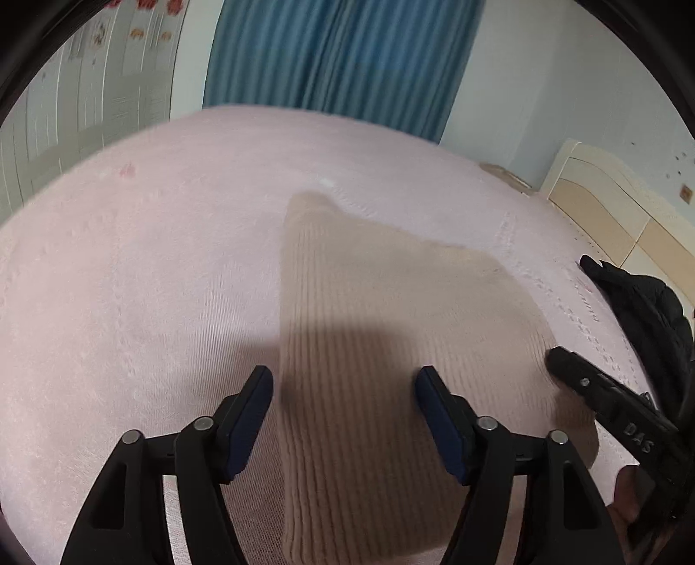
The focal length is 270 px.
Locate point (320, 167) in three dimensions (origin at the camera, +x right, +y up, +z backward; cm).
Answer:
(-4.4, 25.2, -45.7)

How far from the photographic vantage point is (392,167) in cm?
58.7

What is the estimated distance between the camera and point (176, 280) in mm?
192

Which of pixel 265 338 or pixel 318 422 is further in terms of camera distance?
pixel 265 338

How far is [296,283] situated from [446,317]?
3.93 inches

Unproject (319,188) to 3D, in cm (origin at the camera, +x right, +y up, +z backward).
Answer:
(-3.7, 17.2, -38.0)

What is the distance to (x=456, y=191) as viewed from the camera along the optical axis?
23.34 inches

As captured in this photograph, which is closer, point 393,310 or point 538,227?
point 393,310

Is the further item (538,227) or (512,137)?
(512,137)

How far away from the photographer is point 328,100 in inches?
60.97

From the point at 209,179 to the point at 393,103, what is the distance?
1918 millimetres

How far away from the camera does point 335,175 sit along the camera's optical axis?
0.438 meters

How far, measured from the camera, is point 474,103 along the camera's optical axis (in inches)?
60.29

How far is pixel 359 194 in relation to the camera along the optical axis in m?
0.397

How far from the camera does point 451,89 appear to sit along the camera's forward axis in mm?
1457

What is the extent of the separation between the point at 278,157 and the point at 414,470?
0.530m

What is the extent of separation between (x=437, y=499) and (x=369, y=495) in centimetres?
3.0

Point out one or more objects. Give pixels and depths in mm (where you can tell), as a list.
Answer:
- pink bedspread (130, 283): 177 mm
- cream headboard (608, 204)
- beige knit garment (391, 347): 139 mm
- black garment (643, 312)
